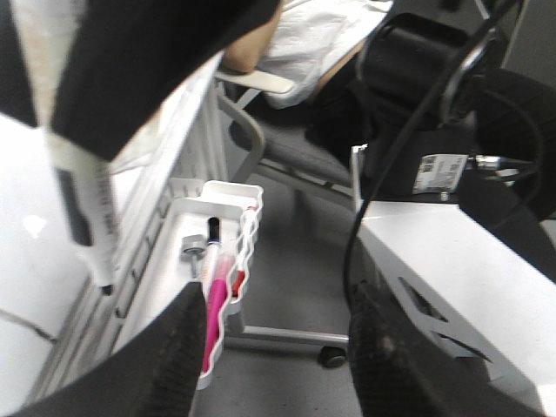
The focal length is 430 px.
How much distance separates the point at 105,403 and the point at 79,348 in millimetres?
182

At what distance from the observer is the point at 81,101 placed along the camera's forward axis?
0.103m

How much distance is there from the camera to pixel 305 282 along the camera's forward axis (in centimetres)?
131.7

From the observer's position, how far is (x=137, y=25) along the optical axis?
9.9cm

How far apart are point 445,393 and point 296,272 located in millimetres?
1282

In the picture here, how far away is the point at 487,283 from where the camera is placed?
41.8 centimetres

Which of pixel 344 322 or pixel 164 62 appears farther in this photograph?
pixel 344 322

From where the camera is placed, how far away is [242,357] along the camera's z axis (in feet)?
3.837

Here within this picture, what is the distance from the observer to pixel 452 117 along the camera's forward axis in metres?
0.344

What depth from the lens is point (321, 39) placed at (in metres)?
0.930

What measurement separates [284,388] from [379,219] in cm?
82.5

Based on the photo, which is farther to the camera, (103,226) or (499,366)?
(499,366)

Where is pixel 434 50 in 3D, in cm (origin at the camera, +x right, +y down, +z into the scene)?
(12.4, -12.4, 33.6)

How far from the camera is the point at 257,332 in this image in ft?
3.792

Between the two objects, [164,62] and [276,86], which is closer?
[164,62]

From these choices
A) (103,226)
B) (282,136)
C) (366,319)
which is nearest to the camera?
(366,319)

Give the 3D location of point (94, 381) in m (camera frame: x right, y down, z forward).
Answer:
(-0.029, 0.027, 0.070)

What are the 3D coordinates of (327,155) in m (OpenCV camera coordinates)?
(0.116, -0.124, 0.997)

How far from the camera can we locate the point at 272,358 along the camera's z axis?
1.171 metres

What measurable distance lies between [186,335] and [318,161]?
912mm

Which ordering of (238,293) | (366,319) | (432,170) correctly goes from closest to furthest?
1. (366,319)
2. (432,170)
3. (238,293)

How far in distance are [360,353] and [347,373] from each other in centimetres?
113.3

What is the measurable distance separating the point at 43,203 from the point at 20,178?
18mm
